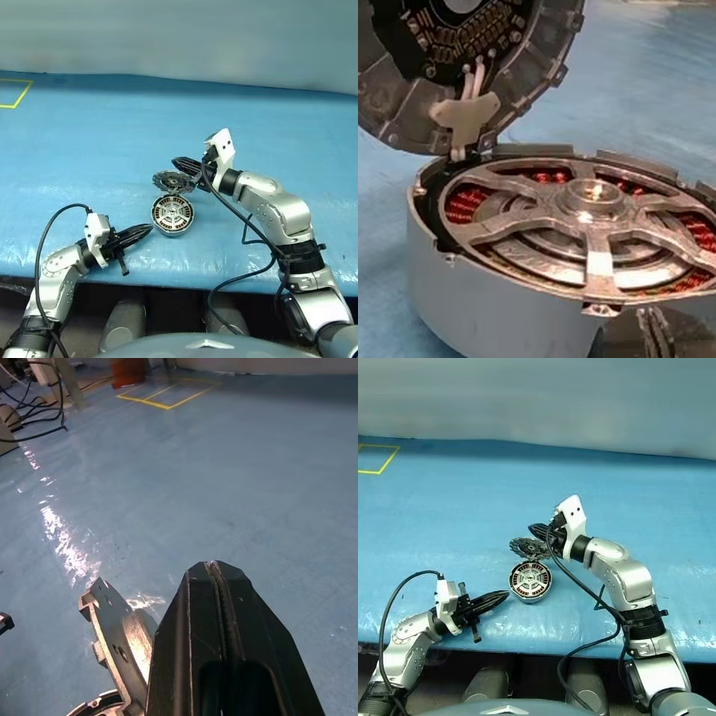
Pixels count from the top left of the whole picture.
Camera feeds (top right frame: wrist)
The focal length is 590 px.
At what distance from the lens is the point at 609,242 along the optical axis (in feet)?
0.444

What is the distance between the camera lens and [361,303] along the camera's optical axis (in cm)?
15.6

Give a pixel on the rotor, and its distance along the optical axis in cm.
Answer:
(589,217), 14.1 cm

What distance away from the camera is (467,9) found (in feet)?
0.559

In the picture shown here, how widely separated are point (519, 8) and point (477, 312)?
0.100 meters

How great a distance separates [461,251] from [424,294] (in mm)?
14

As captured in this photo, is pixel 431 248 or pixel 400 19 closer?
pixel 431 248

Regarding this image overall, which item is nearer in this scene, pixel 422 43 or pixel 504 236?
pixel 504 236

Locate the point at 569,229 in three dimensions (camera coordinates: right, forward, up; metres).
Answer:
(0.008, 0.136, -0.012)

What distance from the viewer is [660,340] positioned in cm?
7.9

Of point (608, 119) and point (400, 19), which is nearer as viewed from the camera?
point (400, 19)

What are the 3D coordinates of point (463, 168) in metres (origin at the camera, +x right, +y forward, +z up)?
(-0.020, 0.169, 0.002)

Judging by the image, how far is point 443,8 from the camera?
164 millimetres

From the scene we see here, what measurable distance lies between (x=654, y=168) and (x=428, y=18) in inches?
3.12

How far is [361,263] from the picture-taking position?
0.173 m

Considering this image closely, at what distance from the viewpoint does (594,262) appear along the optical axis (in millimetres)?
124

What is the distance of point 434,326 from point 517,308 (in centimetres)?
2.5

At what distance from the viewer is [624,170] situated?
0.608ft
